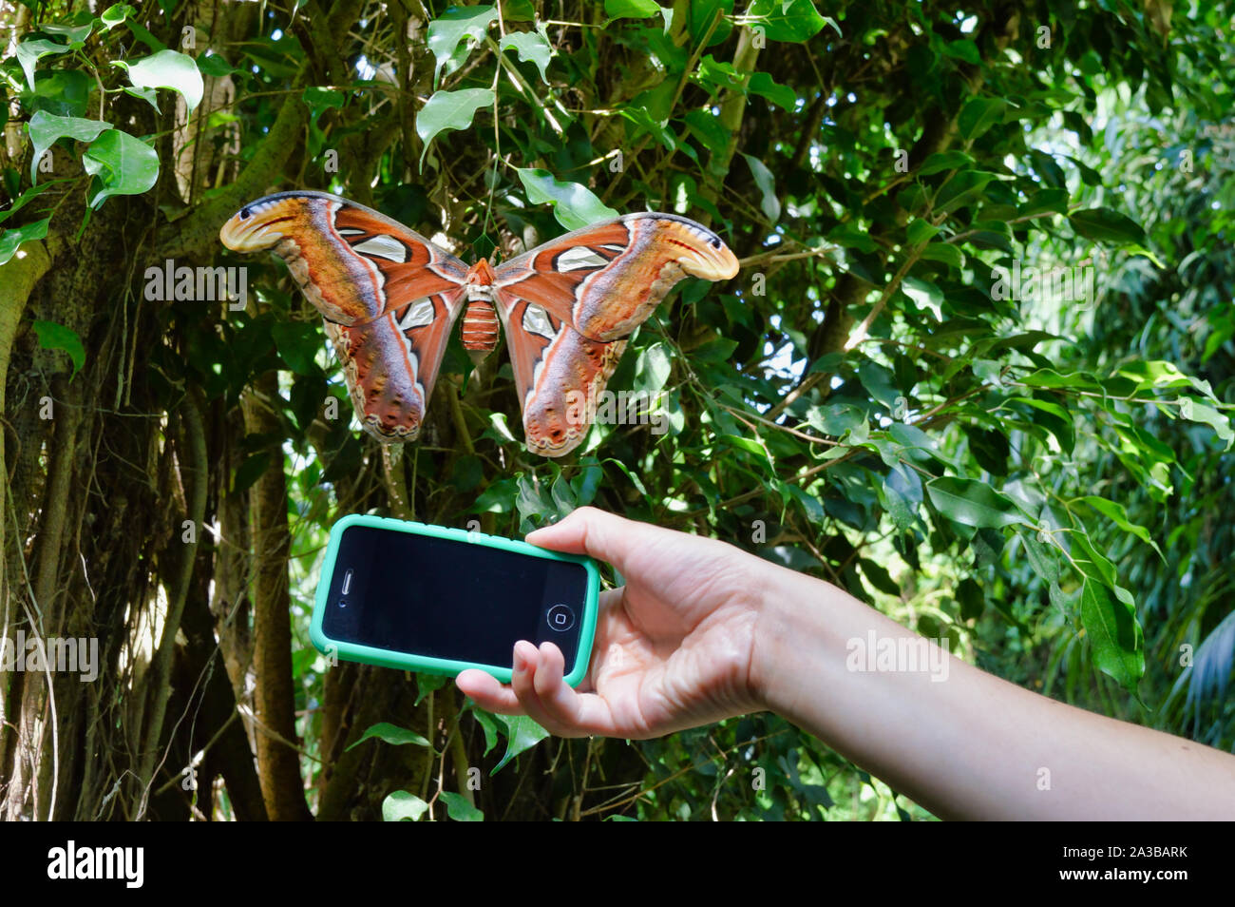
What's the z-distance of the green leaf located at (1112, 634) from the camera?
Looks like 72.1 cm.
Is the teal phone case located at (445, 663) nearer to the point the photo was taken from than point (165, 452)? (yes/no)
Yes.
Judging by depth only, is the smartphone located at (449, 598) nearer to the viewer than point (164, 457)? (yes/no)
Yes.
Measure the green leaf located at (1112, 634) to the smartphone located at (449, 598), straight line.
Best guess: 31.3 cm.
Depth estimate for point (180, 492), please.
Looks like 96.6 cm.
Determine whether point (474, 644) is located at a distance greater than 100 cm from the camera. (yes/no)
No.
